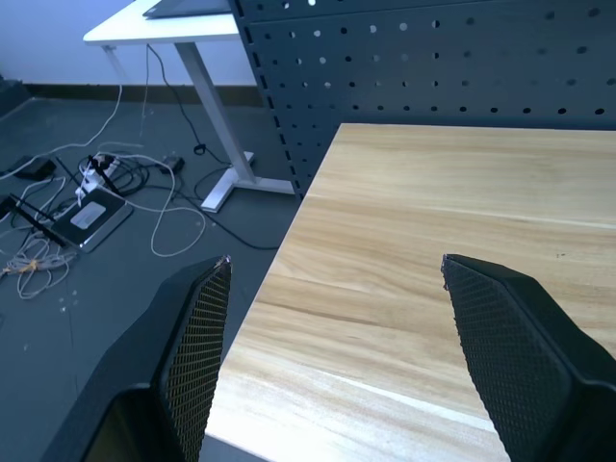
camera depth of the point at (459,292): 10 cm.
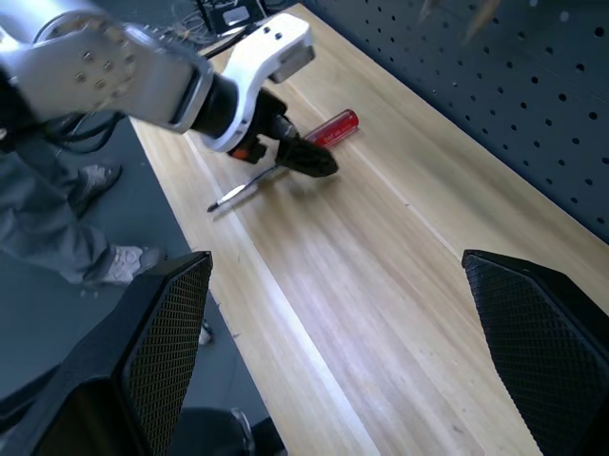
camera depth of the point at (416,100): 40 cm.
